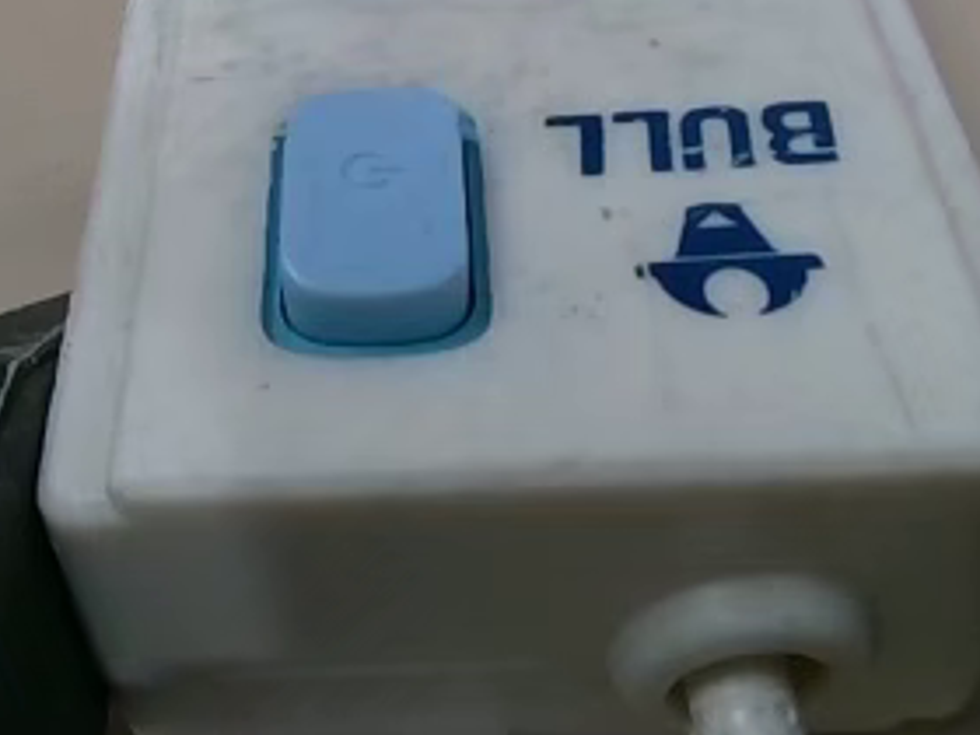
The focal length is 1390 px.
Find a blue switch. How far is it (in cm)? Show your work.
Location: (365, 218)
Edges: (278, 218), (470, 218)
Apparent size = 470 − 278 = 192 px
Actual size ≈ 1.0 cm
Depth = focal length × actual size ÷ apparent size = 1390 × 1.0 ÷ 192 = 7.2 cm
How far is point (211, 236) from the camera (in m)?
0.079
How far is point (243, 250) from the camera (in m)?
0.079
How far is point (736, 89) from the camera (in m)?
0.087
